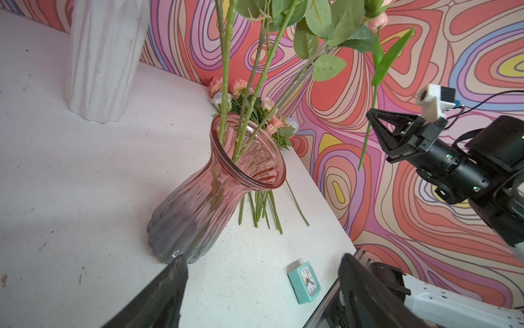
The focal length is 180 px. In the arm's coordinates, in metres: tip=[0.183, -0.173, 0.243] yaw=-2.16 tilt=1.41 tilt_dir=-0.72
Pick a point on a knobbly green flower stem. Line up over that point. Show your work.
Knobbly green flower stem: at (232, 11)
Spot straight below the gripper: below the image
Gap right in the image ≈ -0.076 m
Gap up in the image ≈ 0.119 m
Image right, in the arm's axes = (cos(yaw), sin(yaw)) = (cos(-2.16), sin(-2.16)) = (-0.556, -0.831)
Image up, in the arm's axes = (-sin(yaw), cos(yaw)) = (0.831, -0.556)
Move = gap right × image right + gap up × image up = -0.076 × (-0.556, -0.831) + 0.119 × (0.831, -0.556) = (0.141, -0.003) m
Goal = tip + move = (0.183, -0.173) + (0.141, -0.003) = (0.324, -0.176) m
Length of the move = √(0.141² + (-0.003)²) = 0.141 m
Already lined up (within 0.02 m)? 0.141 ≥ 0.02, so no
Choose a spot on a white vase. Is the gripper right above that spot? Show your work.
White vase: at (110, 23)
Spot straight below the gripper: below the image
Gap right in the image ≈ -0.204 m
Gap up in the image ≈ 0.255 m
Image right, in the arm's axes = (cos(yaw), sin(yaw)) = (cos(-2.16), sin(-2.16)) = (-0.556, -0.831)
Image up, in the arm's axes = (-sin(yaw), cos(yaw)) = (0.831, -0.556)
Move = gap right × image right + gap up × image up = -0.204 × (-0.556, -0.831) + 0.255 × (0.831, -0.556) = (0.325, 0.028) m
Goal = tip + move = (0.183, -0.173) + (0.325, 0.028) = (0.508, -0.145) m
Length of the move = √(0.325² + 0.028²) = 0.326 m
Lined up (within 0.02 m)? 0.326 ≥ 0.02, so no
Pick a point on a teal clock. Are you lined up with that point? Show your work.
Teal clock: at (303, 278)
Spot straight below the gripper: below the image
Gap right in the image ≈ 0.280 m
Gap up in the image ≈ 0.120 m
Image right, in the arm's axes = (cos(yaw), sin(yaw)) = (cos(-2.16), sin(-2.16)) = (-0.556, -0.831)
Image up, in the arm's axes = (-sin(yaw), cos(yaw)) = (0.831, -0.556)
Move = gap right × image right + gap up × image up = 0.280 × (-0.556, -0.831) + 0.120 × (0.831, -0.556) = (-0.056, -0.299) m
Goal = tip + move = (0.183, -0.173) + (-0.056, -0.299) = (0.127, -0.472) m
Length of the move = √((-0.056)² + (-0.299)²) = 0.304 m
Lined up (within 0.02 m)? 0.304 ≥ 0.02, so no
